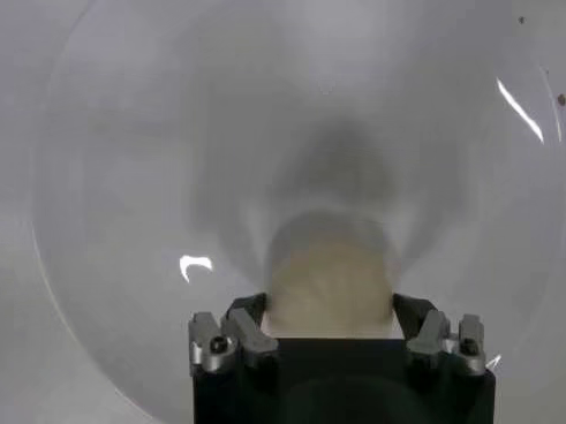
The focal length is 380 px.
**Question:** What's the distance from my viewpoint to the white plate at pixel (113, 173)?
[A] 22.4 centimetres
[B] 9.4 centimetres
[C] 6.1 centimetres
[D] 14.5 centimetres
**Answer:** [A] 22.4 centimetres

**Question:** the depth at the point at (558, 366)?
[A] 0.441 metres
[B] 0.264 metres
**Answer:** [B] 0.264 metres

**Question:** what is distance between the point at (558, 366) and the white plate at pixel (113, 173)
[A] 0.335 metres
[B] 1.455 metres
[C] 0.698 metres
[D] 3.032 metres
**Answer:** [A] 0.335 metres

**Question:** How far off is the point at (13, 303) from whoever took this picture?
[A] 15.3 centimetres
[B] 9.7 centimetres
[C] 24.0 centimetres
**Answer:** [C] 24.0 centimetres

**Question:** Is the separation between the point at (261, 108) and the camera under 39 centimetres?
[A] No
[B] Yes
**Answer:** [B] Yes

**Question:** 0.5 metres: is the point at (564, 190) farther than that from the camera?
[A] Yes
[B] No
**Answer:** [B] No

